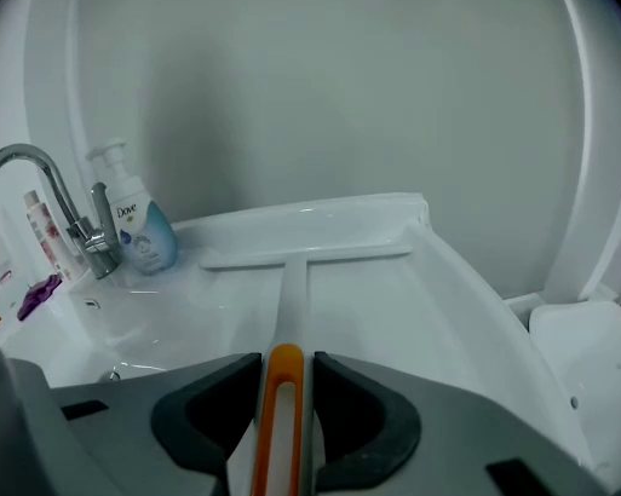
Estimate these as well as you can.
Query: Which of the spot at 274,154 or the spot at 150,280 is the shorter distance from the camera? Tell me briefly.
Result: The nearer one is the spot at 150,280.
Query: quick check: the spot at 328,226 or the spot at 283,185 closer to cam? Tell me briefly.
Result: The spot at 328,226 sits closer.
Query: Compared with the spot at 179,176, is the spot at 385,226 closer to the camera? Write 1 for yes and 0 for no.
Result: 1
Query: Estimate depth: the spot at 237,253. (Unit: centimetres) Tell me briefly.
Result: About 22.3cm.
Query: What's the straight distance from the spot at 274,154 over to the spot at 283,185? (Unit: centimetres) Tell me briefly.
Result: The distance is about 5.9cm.
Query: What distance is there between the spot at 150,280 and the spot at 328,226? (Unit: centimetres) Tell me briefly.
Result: Looks like 24.2cm.
